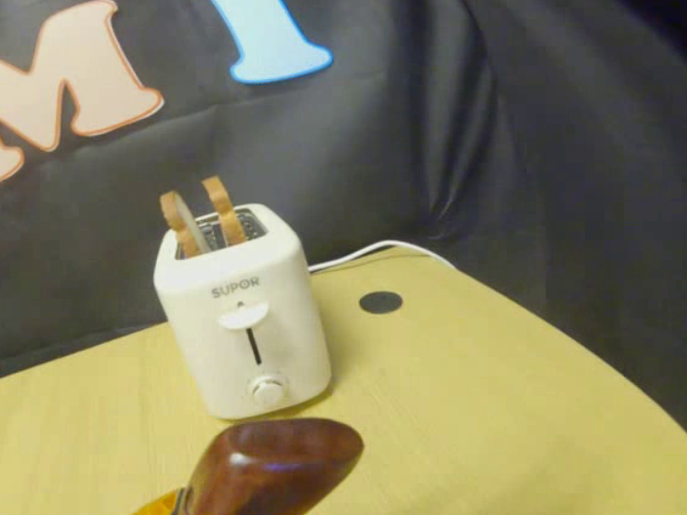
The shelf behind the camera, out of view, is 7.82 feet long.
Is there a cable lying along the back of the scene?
Yes, a white one.
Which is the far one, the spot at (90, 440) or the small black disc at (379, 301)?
The small black disc at (379, 301) is the more distant one.
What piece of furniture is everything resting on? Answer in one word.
Table
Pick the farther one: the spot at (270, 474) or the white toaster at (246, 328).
The white toaster lies farther out.
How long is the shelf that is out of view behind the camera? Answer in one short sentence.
The shelf is 7.82 feet long.
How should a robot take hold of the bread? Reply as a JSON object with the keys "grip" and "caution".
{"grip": "pinch the part sticking up and lift it gently straight up", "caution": "avoid squeezing hard, and keep clear of the slots in case they are hot"}
